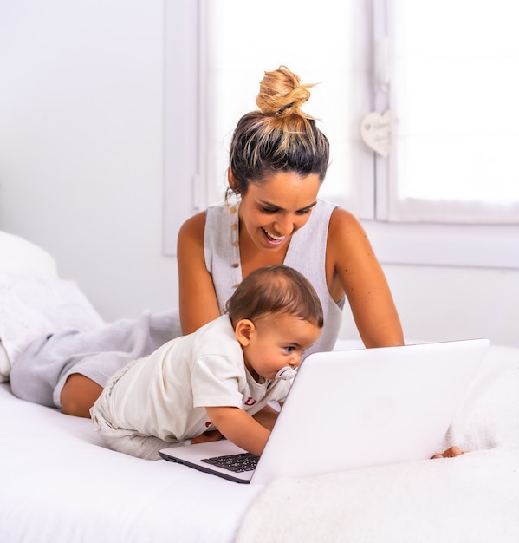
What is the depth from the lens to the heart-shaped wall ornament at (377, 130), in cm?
342.3
